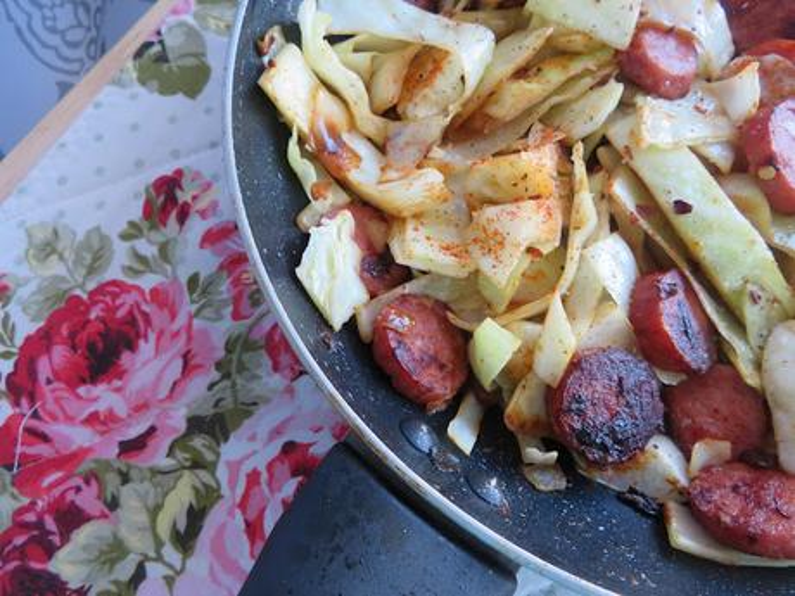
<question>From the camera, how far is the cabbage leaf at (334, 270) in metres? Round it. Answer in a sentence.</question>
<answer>The camera is 0.41 m from the cabbage leaf at (334, 270).</answer>
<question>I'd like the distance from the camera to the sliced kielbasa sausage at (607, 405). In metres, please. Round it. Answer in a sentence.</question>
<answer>I'd say 0.41 m.</answer>
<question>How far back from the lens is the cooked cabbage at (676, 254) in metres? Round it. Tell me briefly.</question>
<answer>Somewhere near 0.44 m.</answer>
